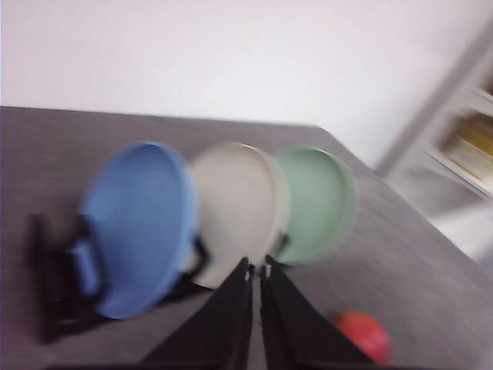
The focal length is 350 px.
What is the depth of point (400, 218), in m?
0.922
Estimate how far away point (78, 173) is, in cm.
58.8
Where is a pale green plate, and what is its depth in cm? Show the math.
Location: (319, 180)
Edge pixels: (313, 148), (316, 258)
Span in pixels = sqrt((316 - 313)^2 + (258 - 148)^2) = 110 px
Actual span ≈ 18.3 cm
Distance = focal length * actual span / span in pixels = 350 * 18.3 / 110 = 58.2 cm
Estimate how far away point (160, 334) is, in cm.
43.3
